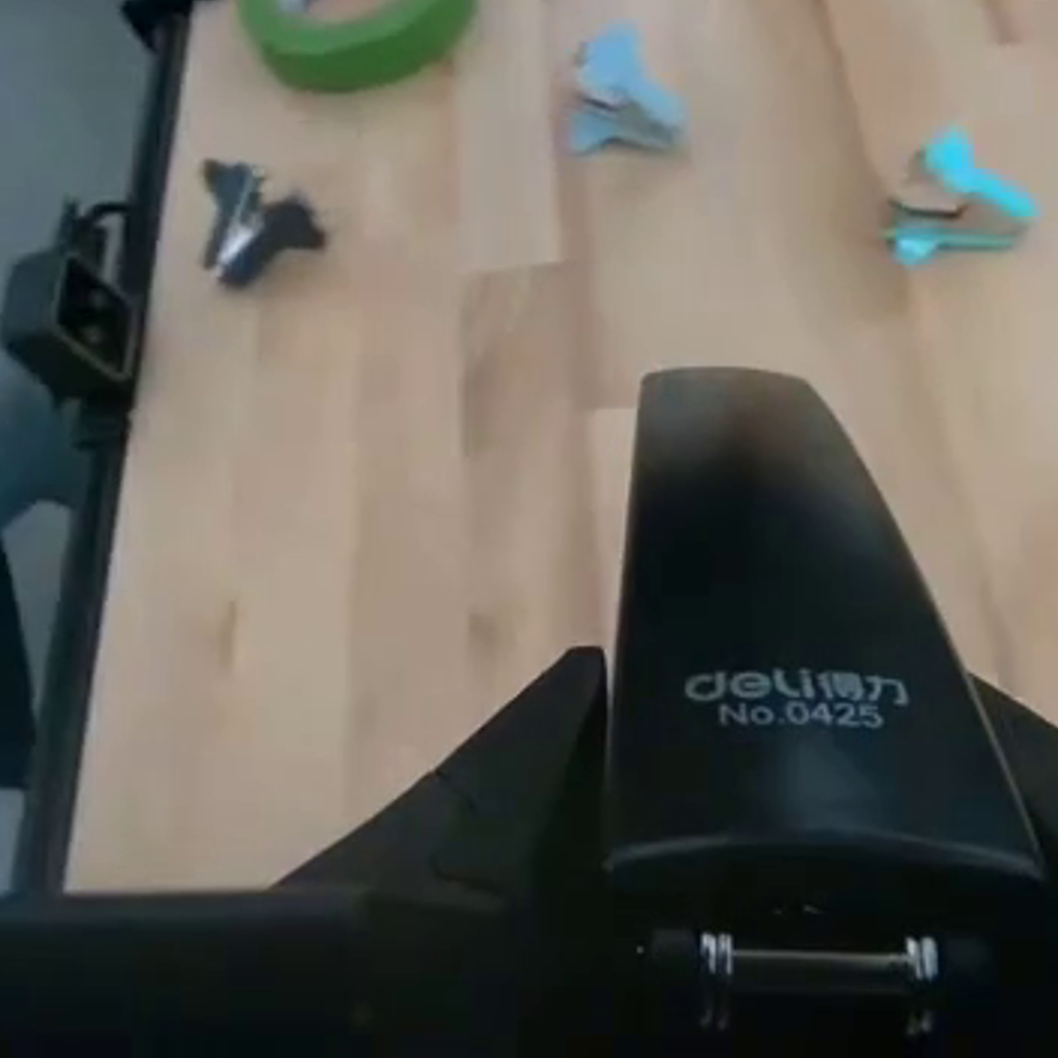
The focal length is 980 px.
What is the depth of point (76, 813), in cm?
35.2
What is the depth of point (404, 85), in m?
0.491
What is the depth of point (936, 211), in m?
0.396
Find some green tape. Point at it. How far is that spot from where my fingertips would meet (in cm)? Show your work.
Where the fingertips would meet: pixel (747, 689), depth ≈ 10.9 cm
Green tape: pixel (356, 52), depth ≈ 47.7 cm
Ahead = object depth − fingertip depth = 47.7 − 10.9 = 36.8 cm
Right of the fingertips ≈ -15.6 cm
Down from the fingertips ≈ -24.9 cm
Total distance = √(ahead² + right² + down²) = √(36.8² + (-15.6)² + (-24.9)²) = 47.1 cm
